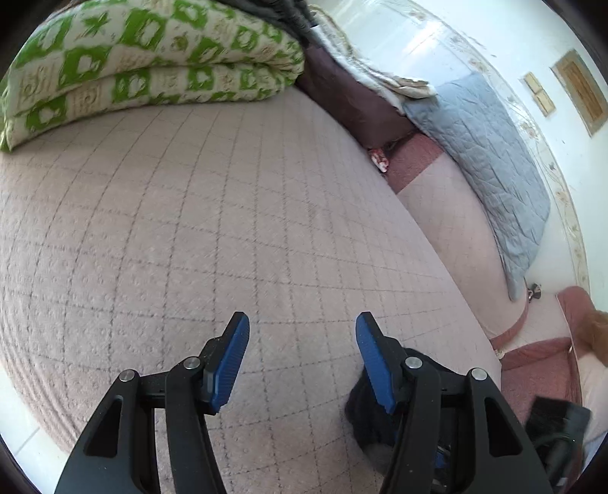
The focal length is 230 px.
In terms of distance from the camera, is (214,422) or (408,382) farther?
(214,422)

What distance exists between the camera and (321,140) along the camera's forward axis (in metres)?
0.41

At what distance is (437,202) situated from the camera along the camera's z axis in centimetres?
54.4

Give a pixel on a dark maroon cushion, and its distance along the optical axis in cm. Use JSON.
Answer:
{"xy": [350, 99], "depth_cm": 44.5}

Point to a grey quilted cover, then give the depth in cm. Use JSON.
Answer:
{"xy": [490, 160], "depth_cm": 43.1}

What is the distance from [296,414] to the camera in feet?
0.47

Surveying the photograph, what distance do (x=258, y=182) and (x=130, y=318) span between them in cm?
18.6

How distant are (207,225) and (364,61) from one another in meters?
0.58

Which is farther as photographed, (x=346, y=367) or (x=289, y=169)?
(x=289, y=169)

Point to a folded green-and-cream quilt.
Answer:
(152,65)

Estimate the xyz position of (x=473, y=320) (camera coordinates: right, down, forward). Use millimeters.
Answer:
(504, 190, 538)

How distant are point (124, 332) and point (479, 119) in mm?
794

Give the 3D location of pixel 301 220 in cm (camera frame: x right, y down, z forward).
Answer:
(-0.1, -3.8, 25.7)

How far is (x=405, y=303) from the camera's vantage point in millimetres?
319

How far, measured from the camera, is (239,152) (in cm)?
24.9

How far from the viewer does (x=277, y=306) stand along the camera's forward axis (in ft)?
0.60

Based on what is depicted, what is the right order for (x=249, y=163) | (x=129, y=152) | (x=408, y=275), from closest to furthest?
(x=129, y=152) → (x=249, y=163) → (x=408, y=275)

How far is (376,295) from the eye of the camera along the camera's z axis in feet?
0.92

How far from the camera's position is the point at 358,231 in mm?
327

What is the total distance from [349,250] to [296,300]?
0.389 feet

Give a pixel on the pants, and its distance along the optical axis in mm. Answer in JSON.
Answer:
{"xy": [367, 414], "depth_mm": 165}
